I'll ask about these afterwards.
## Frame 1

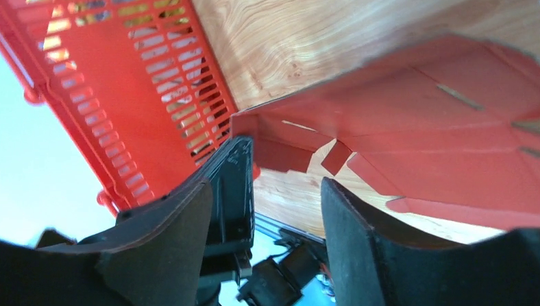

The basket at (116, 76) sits 0.38 m from the camera.
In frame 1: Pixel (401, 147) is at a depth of 0.27 m.
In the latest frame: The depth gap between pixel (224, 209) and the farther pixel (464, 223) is 0.04 m.
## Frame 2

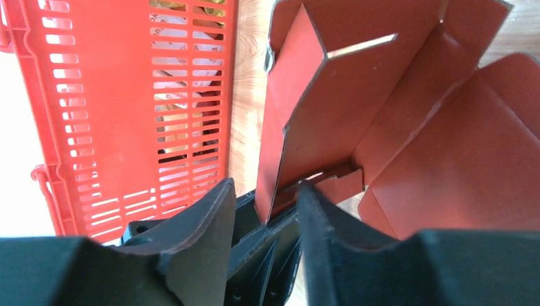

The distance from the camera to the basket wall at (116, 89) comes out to 0.33 m.
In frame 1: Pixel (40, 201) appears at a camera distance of 0.60 m.
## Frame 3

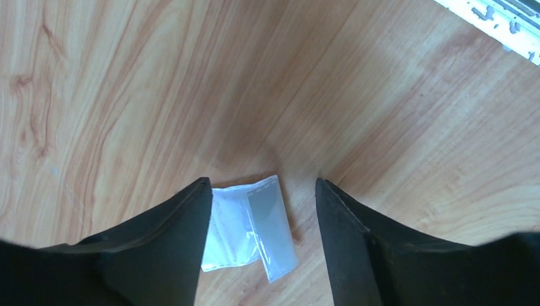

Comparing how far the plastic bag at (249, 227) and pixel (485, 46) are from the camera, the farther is the plastic bag at (249, 227).
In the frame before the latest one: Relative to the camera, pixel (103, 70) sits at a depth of 0.32 m.
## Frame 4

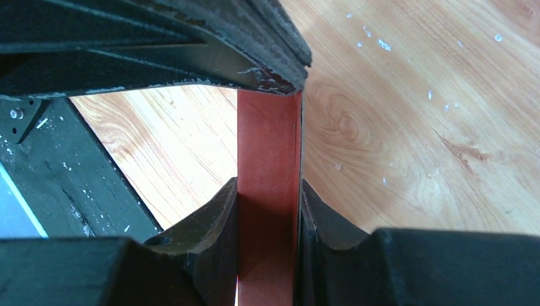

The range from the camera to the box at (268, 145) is 0.11 m.
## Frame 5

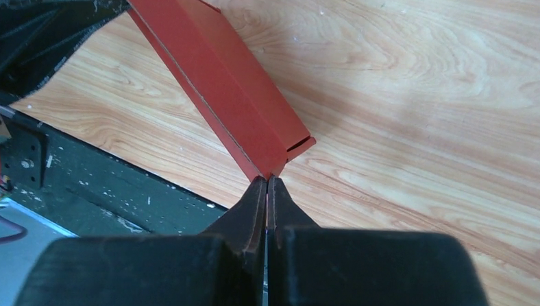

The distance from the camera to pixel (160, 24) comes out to 0.14 m.
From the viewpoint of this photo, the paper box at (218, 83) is 0.15 m away.
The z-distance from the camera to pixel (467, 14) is 0.18 m.
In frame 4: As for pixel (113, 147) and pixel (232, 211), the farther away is pixel (113, 147).
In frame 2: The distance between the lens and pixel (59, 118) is 0.31 m.
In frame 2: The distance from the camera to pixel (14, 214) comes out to 0.61 m.
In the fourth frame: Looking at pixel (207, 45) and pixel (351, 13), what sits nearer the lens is pixel (207, 45).
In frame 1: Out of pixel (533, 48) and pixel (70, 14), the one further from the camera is pixel (70, 14).
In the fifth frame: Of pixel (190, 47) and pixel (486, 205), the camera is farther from pixel (486, 205).
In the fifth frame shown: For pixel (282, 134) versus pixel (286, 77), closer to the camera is pixel (282, 134).
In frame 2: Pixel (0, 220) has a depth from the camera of 0.60 m.
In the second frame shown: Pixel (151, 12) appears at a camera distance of 0.32 m.
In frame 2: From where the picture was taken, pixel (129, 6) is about 0.31 m away.
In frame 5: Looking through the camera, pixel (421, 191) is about 0.22 m away.
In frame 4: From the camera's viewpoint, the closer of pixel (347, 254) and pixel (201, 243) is pixel (347, 254).
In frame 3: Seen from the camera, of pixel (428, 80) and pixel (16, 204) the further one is pixel (16, 204).
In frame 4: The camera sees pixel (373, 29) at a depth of 0.17 m.
